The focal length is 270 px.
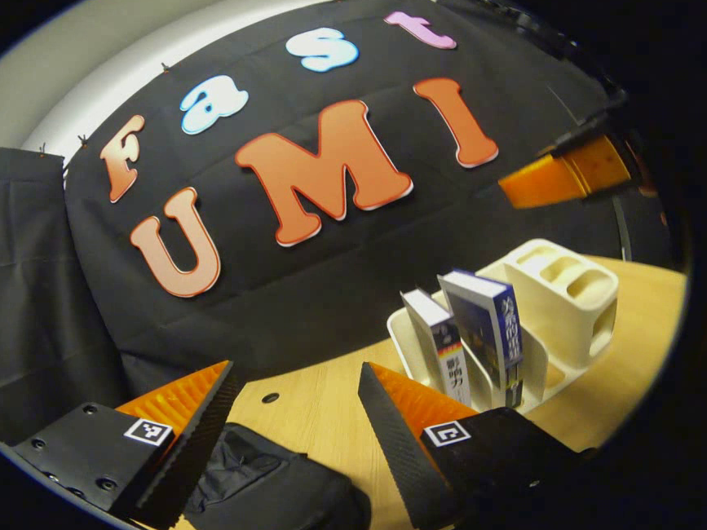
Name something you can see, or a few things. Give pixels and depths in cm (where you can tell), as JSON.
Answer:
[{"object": "pale book", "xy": [439, 342], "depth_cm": 27.3}, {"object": "wooden table", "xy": [631, 346]}, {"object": "black schoolbag", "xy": [272, 493]}, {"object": "blue book", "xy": [488, 334]}, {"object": "white bookshelf rack", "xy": [562, 289]}]

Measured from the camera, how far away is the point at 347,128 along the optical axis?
2.015ft

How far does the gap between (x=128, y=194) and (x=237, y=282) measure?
1.773ft

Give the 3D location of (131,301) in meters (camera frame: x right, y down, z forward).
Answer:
(-0.775, 0.156, 0.673)

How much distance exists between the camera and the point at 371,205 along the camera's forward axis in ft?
2.18

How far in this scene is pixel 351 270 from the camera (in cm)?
71.0

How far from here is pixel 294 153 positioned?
61.8 cm

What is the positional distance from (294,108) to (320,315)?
67.6 centimetres

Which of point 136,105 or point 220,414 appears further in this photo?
point 136,105

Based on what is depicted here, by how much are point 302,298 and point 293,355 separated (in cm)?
23.4

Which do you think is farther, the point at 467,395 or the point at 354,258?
the point at 354,258

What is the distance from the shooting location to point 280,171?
2.055 ft

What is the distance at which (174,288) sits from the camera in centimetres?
68.7

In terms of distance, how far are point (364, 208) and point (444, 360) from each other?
49.2 centimetres

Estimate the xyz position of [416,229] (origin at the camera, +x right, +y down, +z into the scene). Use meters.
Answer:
(0.174, -0.107, 0.695)

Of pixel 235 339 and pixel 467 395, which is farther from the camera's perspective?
pixel 235 339

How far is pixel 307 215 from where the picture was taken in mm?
660

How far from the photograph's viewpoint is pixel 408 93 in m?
0.59
